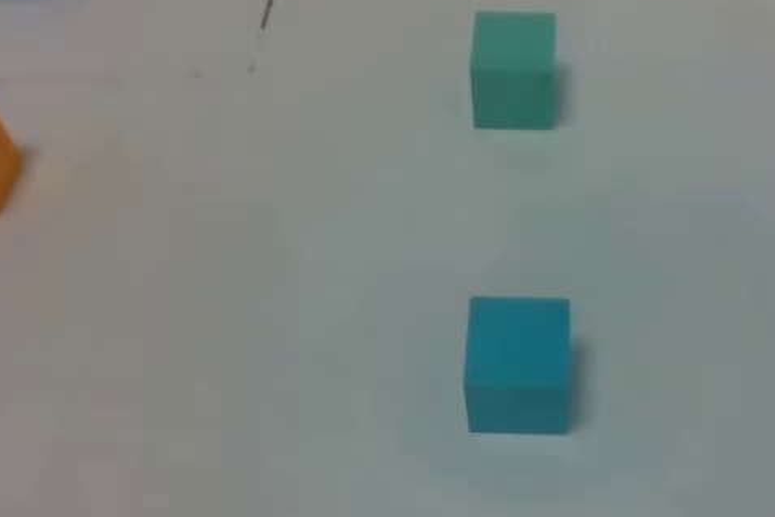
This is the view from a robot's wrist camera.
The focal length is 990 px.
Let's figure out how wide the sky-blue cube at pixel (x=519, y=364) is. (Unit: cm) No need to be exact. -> 4 centimetres
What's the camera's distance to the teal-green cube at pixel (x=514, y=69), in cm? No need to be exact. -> 47 centimetres
